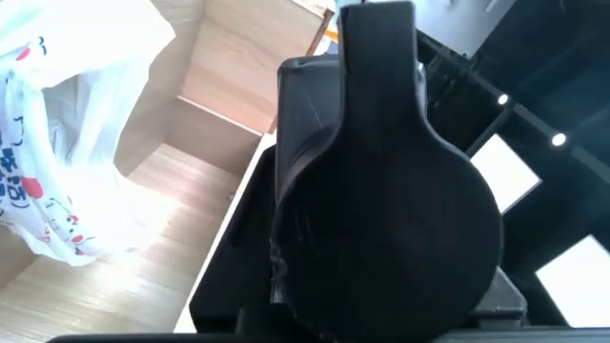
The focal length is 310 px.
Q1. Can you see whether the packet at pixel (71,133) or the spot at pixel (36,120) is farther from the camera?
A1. The packet at pixel (71,133).

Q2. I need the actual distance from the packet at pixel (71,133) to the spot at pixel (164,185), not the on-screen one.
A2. 13.8 inches.

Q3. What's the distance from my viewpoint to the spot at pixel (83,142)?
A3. 17.1 inches.

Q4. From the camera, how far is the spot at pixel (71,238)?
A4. 14.2 inches.

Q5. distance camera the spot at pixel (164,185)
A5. 29.4 inches.

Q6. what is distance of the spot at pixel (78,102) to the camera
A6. 15.1 inches.

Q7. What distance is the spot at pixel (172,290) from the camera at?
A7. 21.7 inches.

